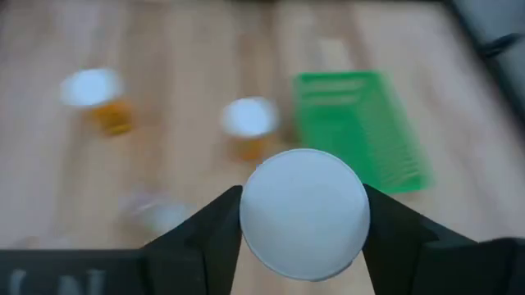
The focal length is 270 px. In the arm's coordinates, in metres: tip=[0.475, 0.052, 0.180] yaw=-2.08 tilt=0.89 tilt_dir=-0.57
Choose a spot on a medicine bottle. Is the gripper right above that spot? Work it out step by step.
Medicine bottle: pixel (303, 215)
Going straight down, the gripper lands at: (291, 195)
Gap right in the picture ≈ 0.000 m
Gap up in the picture ≈ -0.015 m
Picture right, in the arm's axes = (cos(yaw), sin(yaw)) = (cos(-2.08), sin(-2.08)) = (-0.487, -0.873)
Picture up, in the arm's axes = (-sin(yaw), cos(yaw)) = (0.873, -0.487)
Move = gap right × picture right + gap up × picture up = 0.000 × (-0.487, -0.873) + (-0.015) × (0.873, -0.487) = (-0.013, 0.007) m
Target = tip + move = (0.475, 0.052) + (-0.013, 0.007) = (0.462, 0.059) m
Length of the move = √((-0.013)² + 0.007²) = 0.015 m
Lined up (within 0.02 m)? 0.015 < 0.02, so yes
